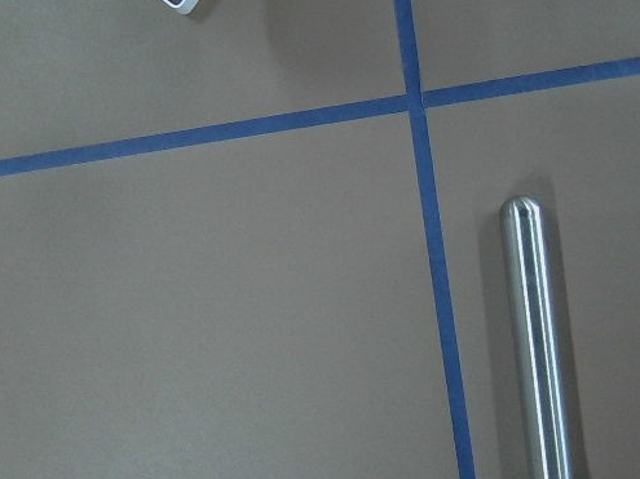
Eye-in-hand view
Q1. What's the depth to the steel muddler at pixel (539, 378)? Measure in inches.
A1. 13.4 in

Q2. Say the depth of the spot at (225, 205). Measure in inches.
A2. 14.6 in

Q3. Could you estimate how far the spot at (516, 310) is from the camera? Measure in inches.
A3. 13.5 in

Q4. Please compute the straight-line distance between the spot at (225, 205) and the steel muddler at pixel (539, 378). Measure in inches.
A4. 8.4 in

